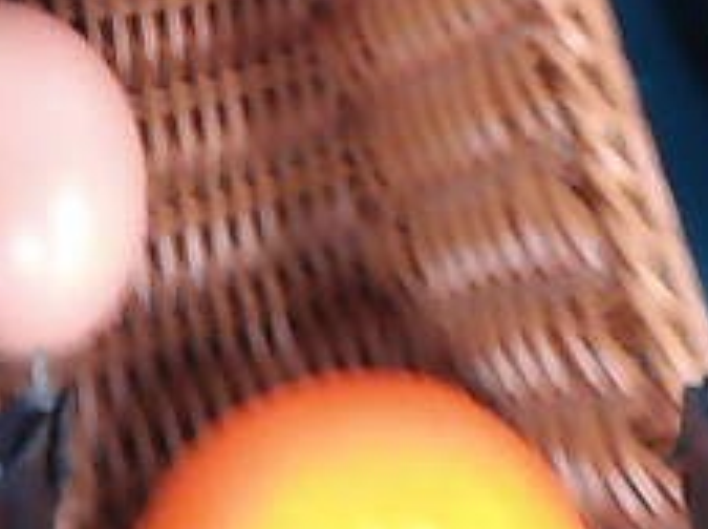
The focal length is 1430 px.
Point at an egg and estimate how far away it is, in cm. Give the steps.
Pixel: (11, 162)
Endpoints: (0, 1), (18, 356)
Size in pixels = √((18 − 0)² + (356 − 1)²) = 355 px
True size ≈ 5.9 cm
Distance from the camera = focal length × true size / size in pixels = 1430 × 5.9 / 355 = 23.8 cm
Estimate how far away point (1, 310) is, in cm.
22.5
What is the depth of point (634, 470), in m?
0.240
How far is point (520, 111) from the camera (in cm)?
25.5
